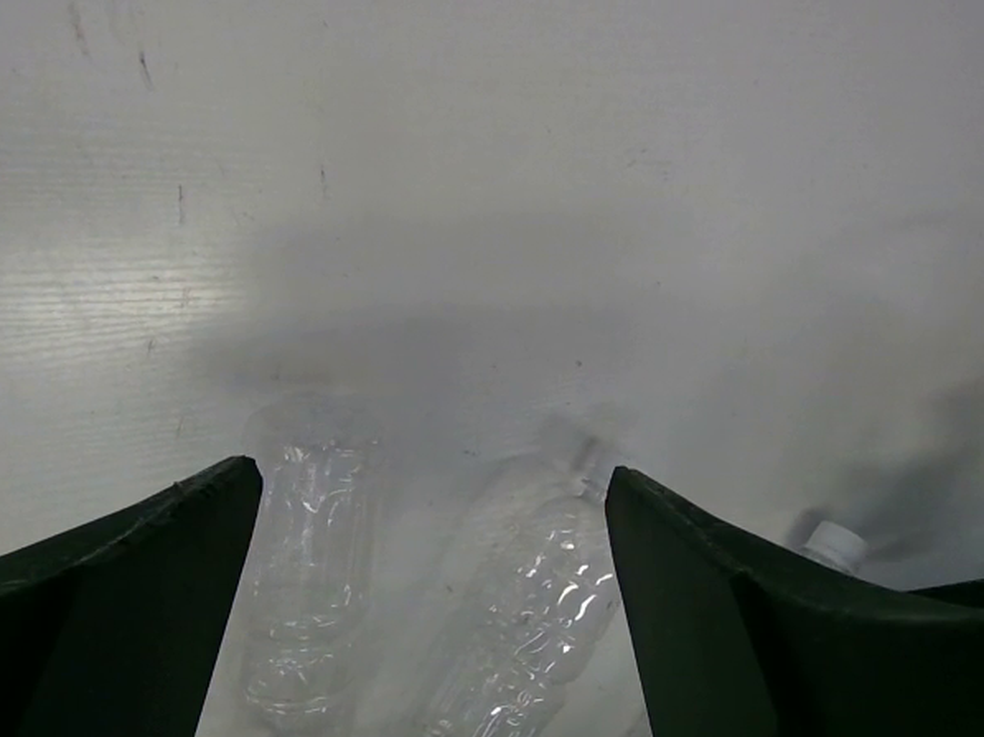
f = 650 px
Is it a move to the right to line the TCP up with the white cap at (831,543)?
yes
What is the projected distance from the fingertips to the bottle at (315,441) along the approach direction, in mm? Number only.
103
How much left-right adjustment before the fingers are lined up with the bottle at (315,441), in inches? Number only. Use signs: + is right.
-2.5
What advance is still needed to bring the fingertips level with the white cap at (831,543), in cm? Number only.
10.6
